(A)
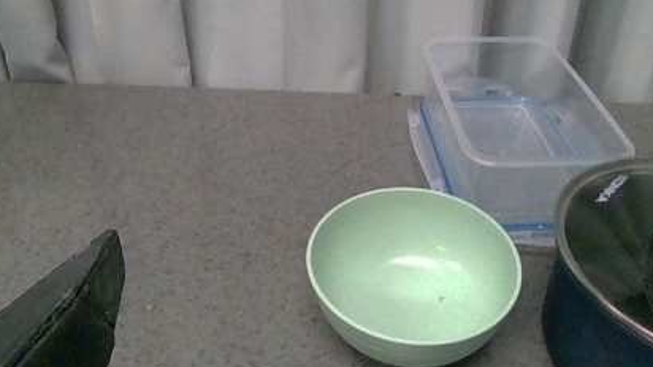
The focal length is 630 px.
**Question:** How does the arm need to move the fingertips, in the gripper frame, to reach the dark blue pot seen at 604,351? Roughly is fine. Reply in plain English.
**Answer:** The hand-frame displacement from the fingertips to the dark blue pot seen at 604,351 is 0.14 meters to the right, 0.21 meters down and 0.15 meters forward.

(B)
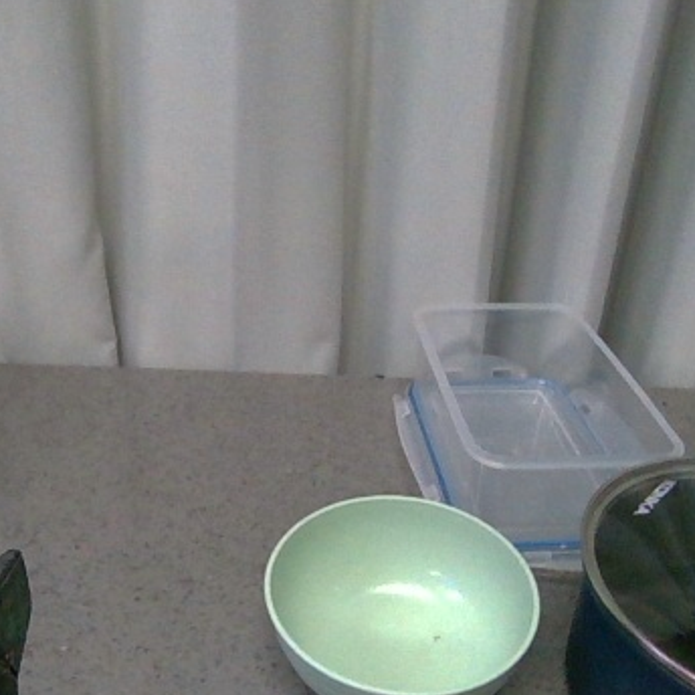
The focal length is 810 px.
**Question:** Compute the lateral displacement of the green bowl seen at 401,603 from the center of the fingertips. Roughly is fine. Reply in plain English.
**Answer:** The left/right gap between the gripper fingers and the green bowl seen at 401,603 measures 0.06 meters to the right.

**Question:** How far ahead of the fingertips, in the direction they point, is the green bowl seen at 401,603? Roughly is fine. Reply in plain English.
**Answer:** Moving straight along its axis, the tool tip reaches the level of the green bowl seen at 401,603 after 0.25 meters.

